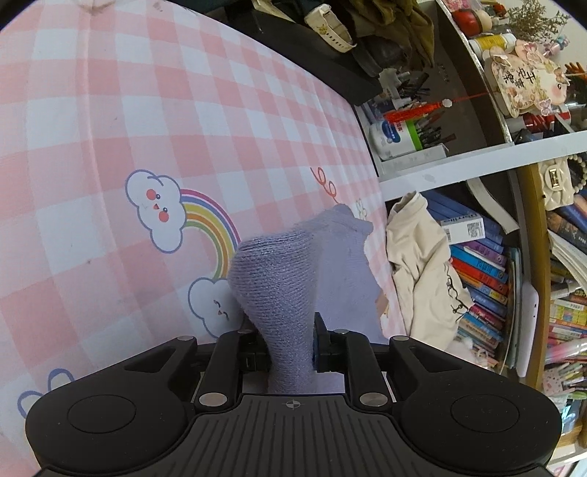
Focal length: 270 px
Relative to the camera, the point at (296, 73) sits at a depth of 0.289 m.
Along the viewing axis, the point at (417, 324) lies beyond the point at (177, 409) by 0.418 m.
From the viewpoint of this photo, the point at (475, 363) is 0.460 m away.
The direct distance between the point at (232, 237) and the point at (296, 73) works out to 0.254 m.
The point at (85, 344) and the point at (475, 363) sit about 0.635 m from each other.
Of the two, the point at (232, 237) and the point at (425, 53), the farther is the point at (425, 53).
